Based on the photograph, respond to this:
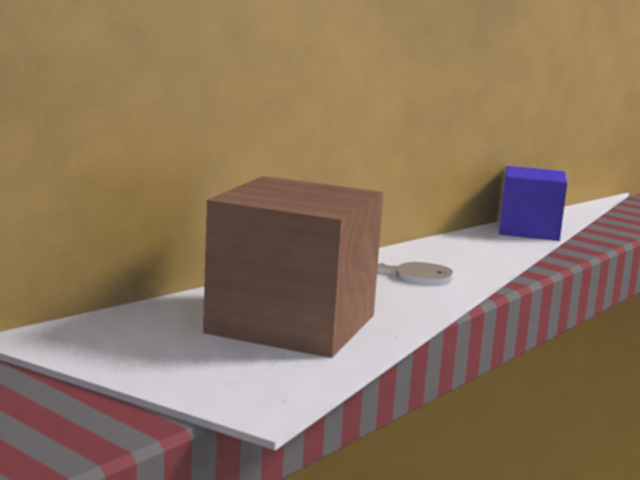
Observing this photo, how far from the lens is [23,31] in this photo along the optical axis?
27.4 centimetres

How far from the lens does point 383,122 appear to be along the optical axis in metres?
0.387

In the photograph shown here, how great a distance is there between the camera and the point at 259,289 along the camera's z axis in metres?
0.289

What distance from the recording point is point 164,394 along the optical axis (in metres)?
0.256

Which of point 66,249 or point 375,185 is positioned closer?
point 66,249

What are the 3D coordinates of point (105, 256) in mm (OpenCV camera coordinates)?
(-67, 5, 310)

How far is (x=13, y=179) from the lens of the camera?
0.282 metres

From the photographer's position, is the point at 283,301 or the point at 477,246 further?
the point at 477,246

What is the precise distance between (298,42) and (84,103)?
0.087 m

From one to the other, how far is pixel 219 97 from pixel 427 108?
0.109 meters

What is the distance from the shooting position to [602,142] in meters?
0.509

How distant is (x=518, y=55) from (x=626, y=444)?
80.83 inches

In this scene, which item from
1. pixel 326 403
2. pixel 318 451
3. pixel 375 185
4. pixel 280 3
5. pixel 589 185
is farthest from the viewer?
pixel 589 185

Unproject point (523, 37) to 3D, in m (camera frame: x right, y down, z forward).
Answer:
(0.090, -0.090, 0.439)

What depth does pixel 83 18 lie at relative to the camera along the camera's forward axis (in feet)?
0.937

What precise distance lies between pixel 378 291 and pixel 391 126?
76 mm

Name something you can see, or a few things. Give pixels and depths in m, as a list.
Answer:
- key (419, 273): 0.362 m

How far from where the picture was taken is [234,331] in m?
0.295
